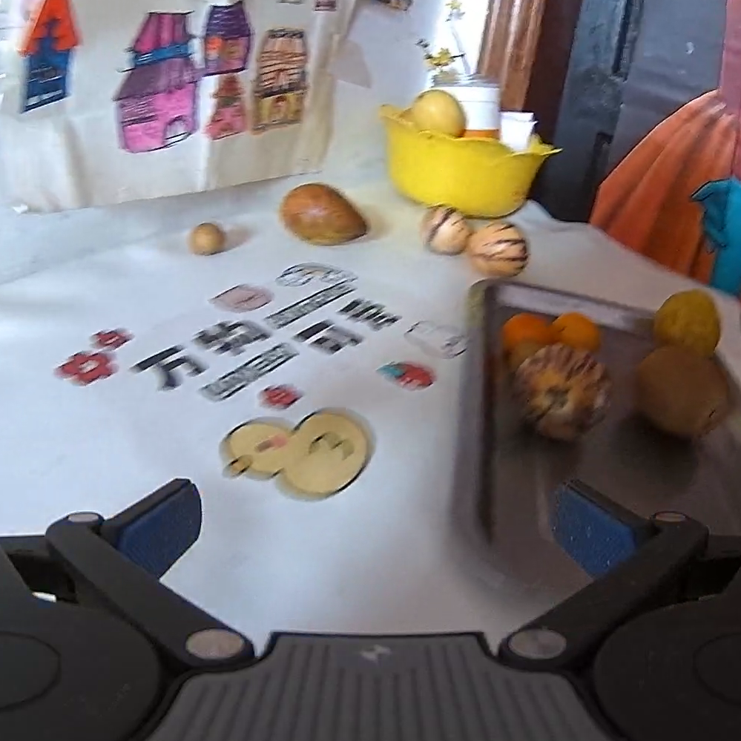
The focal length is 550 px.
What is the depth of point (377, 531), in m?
0.210
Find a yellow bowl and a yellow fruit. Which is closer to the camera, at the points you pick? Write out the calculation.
Yellow bowl: at (475, 176), depth ≈ 55.8 cm
Yellow fruit: at (686, 320), depth ≈ 34.6 cm
Depths: 34.6 < 55.8
Closer to the camera: yellow fruit
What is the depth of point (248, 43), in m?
0.414
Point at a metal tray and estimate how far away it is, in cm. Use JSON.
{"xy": [731, 481], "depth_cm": 25.9}
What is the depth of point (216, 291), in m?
0.362
